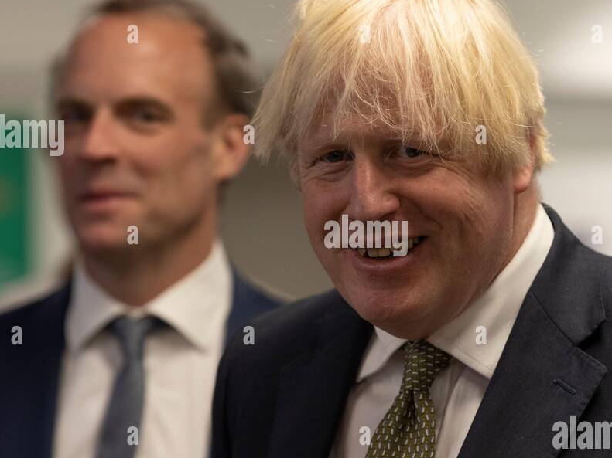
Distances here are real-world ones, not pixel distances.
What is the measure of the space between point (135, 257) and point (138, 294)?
84 mm

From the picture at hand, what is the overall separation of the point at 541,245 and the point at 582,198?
8.98ft

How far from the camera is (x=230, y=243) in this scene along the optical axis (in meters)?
4.79

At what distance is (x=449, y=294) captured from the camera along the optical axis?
5.00ft

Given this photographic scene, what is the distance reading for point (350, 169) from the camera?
60.6 inches

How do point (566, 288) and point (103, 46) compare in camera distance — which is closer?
point (566, 288)

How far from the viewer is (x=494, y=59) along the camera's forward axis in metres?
1.50

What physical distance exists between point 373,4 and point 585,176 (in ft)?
9.27

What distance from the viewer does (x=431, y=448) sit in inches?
60.5

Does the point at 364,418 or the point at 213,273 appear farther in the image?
the point at 213,273

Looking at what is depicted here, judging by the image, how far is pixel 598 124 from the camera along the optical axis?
13.5 feet

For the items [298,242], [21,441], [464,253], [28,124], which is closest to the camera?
[464,253]

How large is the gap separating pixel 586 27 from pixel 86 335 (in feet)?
8.13

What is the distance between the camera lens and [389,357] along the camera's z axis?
1637 mm

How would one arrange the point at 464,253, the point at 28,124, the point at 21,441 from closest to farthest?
1. the point at 464,253
2. the point at 21,441
3. the point at 28,124

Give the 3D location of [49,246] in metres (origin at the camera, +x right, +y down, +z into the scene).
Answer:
(-1.01, 0.07, 4.38)

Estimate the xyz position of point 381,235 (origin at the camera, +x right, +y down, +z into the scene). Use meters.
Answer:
(0.10, 0.01, 1.51)

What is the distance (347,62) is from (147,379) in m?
1.11

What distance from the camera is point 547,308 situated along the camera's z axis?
151 cm

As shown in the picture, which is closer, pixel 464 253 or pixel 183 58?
pixel 464 253

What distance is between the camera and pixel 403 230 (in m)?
1.51

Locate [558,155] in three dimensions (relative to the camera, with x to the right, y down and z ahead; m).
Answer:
(0.98, -0.29, 4.19)

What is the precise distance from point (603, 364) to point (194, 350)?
1136 millimetres
